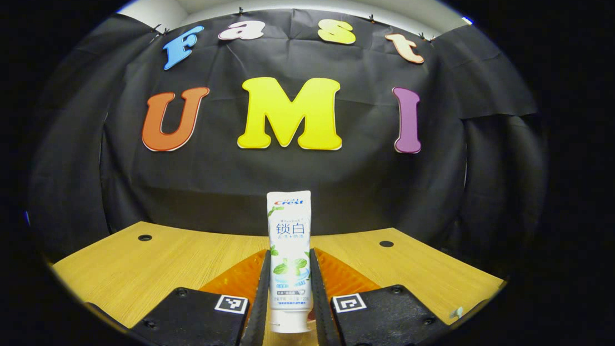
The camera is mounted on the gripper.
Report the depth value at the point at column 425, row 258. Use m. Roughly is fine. 0.36 metres
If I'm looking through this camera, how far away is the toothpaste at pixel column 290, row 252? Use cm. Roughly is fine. 11 centimetres
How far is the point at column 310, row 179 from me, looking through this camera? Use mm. 572 millimetres
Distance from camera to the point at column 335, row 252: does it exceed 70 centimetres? no
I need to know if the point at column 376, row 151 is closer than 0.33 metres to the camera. no
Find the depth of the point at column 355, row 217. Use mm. 618 millimetres
